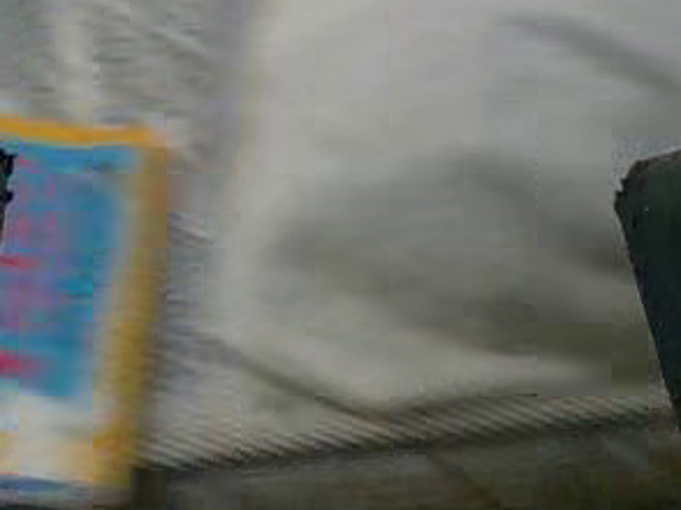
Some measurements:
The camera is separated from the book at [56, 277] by 13.1 in.
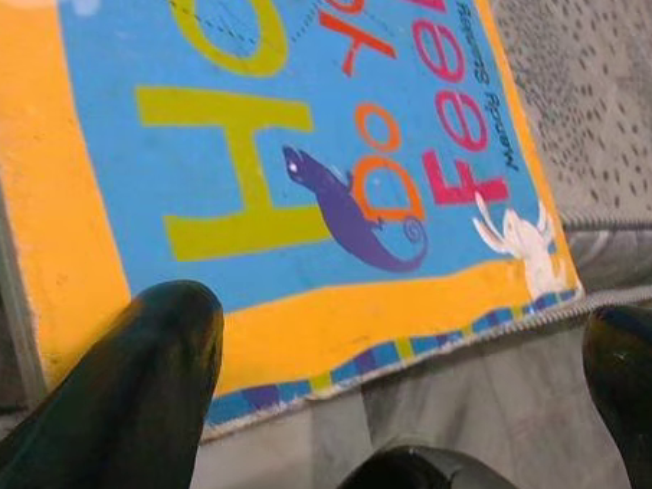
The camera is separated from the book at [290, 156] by 5.7 in.
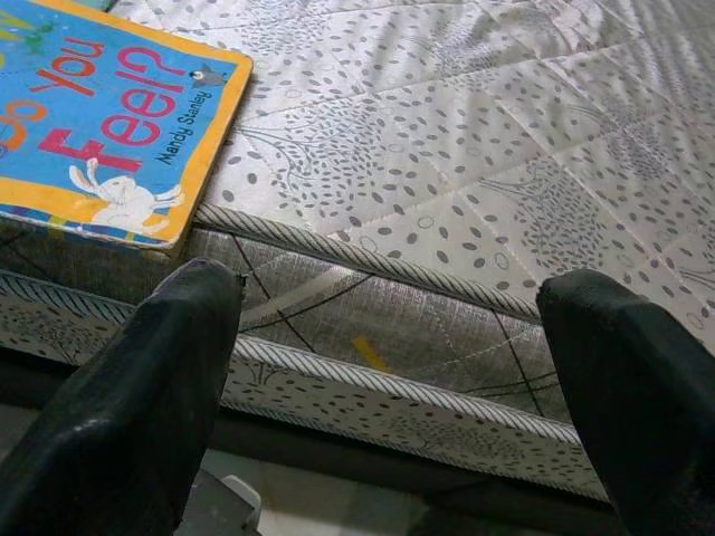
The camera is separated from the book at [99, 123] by 9.0 in.
